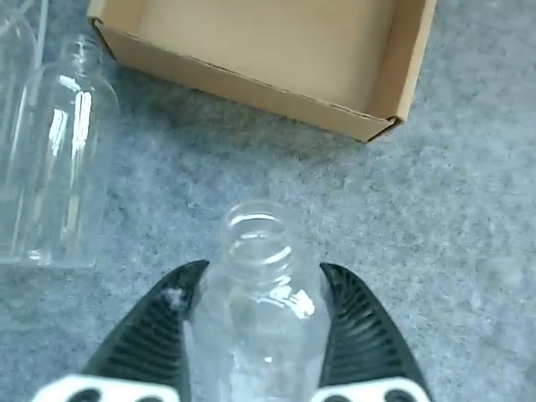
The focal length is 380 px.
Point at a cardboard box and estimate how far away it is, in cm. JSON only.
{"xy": [332, 64], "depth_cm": 22.2}
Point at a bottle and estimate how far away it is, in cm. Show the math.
Position in the image: (68, 115)
Endpoints: (47, 265), (77, 36)
Size in the image = sqrt((77 - 47)^2 + (265 - 36)^2) = 231 px
Physical size: about 12.4 cm
Depth = focal length * physical size / size in the image = 380 * 12.4 / 231 = 20.4 cm
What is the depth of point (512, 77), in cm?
23.8
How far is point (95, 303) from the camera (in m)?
0.192
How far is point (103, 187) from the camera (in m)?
0.199
